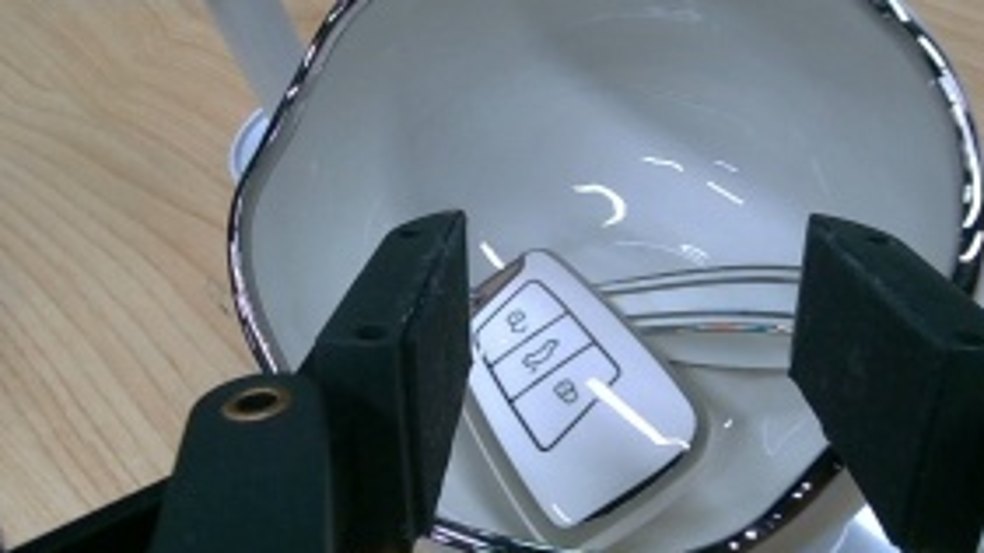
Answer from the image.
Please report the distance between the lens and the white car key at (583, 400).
15.1 centimeters
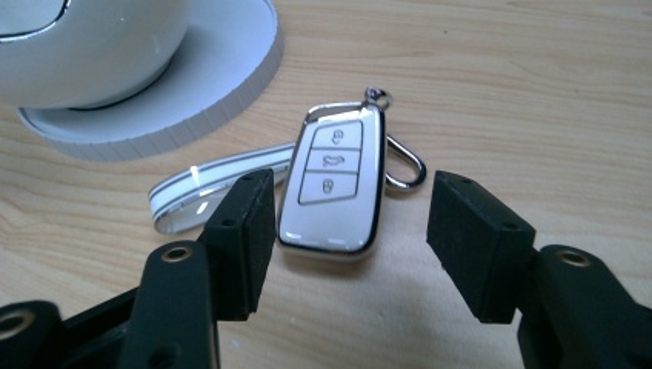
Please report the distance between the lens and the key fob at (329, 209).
12.8 centimeters
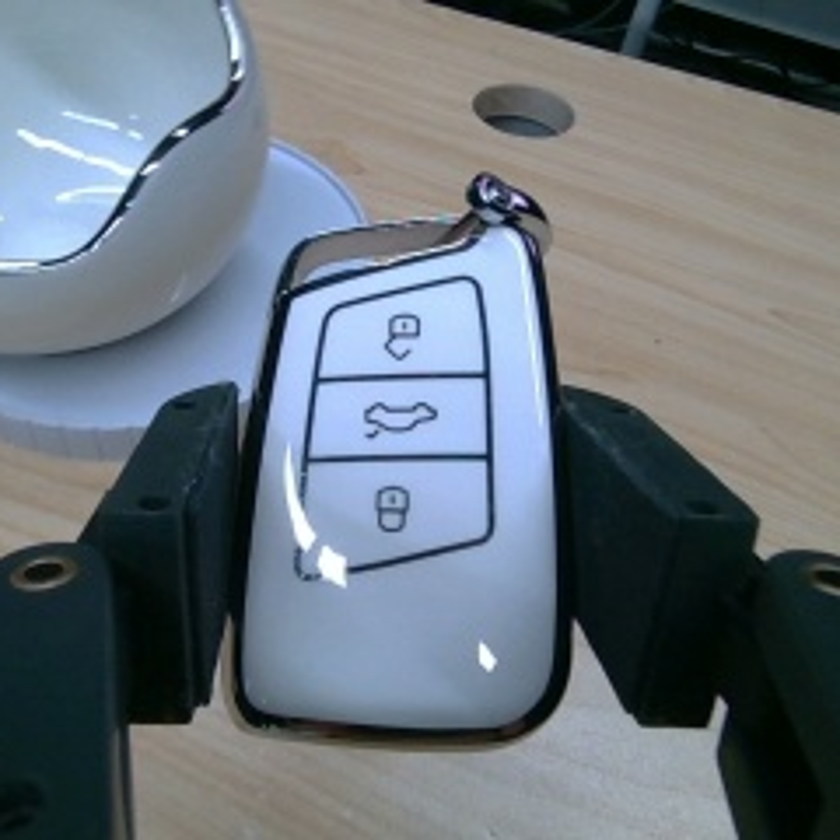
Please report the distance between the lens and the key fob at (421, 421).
10.1 centimeters
